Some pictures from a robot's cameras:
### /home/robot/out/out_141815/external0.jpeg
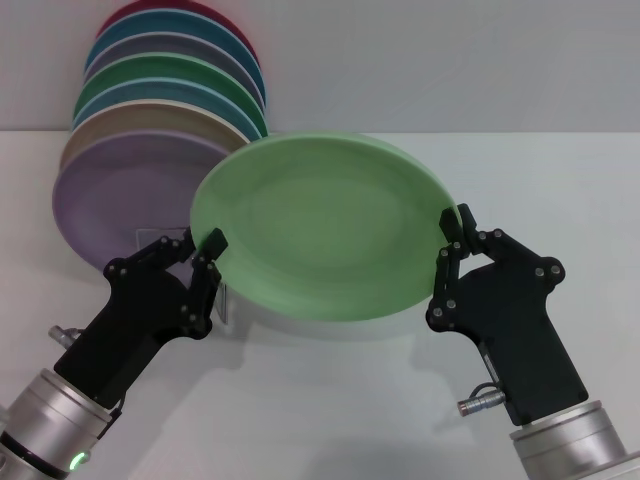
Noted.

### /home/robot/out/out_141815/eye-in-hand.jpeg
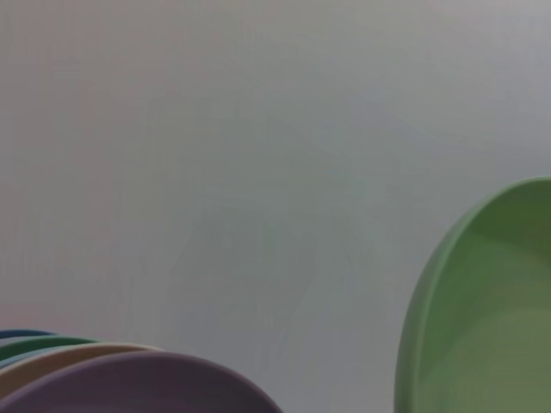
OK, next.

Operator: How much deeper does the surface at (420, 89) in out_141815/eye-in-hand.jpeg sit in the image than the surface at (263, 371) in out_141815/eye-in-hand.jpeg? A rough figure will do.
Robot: 7 cm
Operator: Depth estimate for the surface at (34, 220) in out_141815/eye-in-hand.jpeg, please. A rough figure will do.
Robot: 39 cm
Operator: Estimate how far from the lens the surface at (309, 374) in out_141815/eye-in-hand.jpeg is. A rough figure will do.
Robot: 43 cm
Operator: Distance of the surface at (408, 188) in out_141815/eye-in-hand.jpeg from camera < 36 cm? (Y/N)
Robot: N
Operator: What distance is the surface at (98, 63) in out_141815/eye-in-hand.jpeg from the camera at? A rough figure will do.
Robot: 42 cm
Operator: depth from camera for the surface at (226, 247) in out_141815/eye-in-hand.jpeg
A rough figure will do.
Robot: 43 cm
